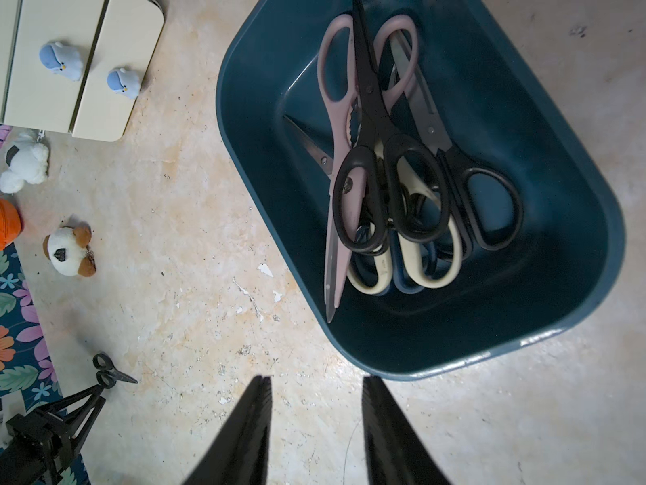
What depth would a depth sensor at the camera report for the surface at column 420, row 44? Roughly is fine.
approximately 20 centimetres
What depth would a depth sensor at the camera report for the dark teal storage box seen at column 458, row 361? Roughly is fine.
approximately 16 centimetres
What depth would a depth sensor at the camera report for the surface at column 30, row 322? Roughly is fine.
approximately 61 centimetres
